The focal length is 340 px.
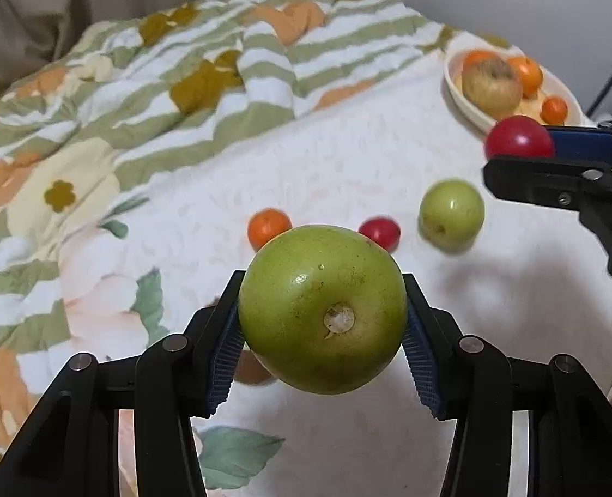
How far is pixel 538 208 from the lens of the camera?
277mm

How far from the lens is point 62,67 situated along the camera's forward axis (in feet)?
2.318

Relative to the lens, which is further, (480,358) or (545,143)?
(545,143)

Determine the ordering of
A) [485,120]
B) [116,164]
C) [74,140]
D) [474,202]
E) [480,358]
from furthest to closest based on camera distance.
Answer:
[74,140] > [116,164] > [485,120] > [474,202] > [480,358]

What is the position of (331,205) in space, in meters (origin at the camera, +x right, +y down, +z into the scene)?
(0.022, -0.037, 0.291)

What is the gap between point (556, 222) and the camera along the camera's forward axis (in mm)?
268

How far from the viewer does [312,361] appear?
8.2 cm

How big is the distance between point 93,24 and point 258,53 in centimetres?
81.4

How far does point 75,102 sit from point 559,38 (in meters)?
1.288

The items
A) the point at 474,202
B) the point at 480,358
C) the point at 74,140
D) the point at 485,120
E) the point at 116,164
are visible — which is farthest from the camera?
the point at 74,140

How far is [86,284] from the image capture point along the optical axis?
26.1cm

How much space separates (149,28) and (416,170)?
991mm

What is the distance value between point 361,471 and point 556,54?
1030mm

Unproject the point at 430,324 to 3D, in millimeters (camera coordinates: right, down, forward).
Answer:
(34, 22, 88)

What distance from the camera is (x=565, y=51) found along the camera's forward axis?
0.587 meters

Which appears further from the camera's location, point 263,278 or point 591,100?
point 591,100

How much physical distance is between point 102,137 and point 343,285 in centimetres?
66.9

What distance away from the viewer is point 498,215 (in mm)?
277

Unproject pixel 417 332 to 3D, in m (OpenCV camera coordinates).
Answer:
(0.031, 0.024, 0.089)

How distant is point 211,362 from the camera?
0.078 meters

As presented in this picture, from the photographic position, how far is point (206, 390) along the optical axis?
7.1 centimetres

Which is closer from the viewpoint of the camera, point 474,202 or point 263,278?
point 263,278

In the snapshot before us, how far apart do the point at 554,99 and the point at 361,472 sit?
44.2 centimetres
